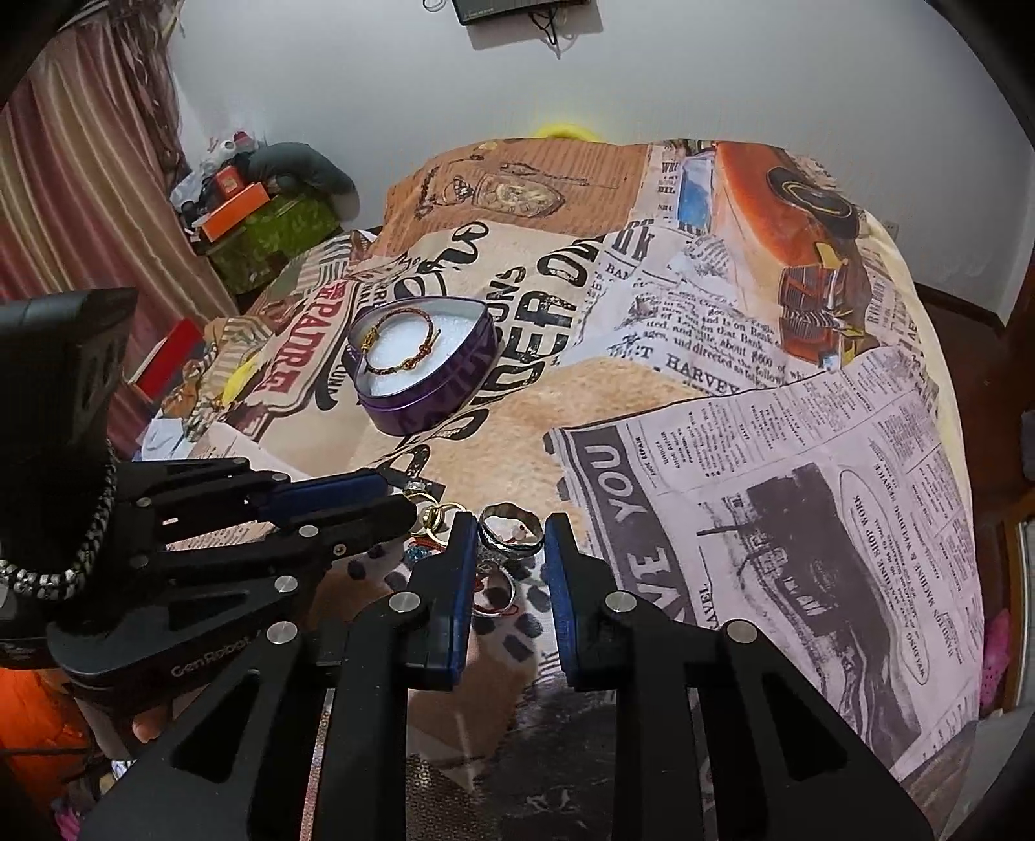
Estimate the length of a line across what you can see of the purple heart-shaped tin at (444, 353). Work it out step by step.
Real span ≈ 9.8 cm
Edge pixels: (353, 384), (498, 336)
Span in pixels = √((498 − 353)² + (384 − 336)²) = 153 px
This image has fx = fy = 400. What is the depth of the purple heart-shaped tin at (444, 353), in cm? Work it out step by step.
Depth = focal length × real span / span in pixels = 400 × 9.8 / 153 = 25.6 cm
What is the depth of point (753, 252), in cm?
37.2
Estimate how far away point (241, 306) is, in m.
1.531
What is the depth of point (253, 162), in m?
1.034
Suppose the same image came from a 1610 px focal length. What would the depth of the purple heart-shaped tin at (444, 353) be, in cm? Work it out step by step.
Depth = focal length × real span / span in pixels = 1610 × 9.8 / 153 = 103.1 cm
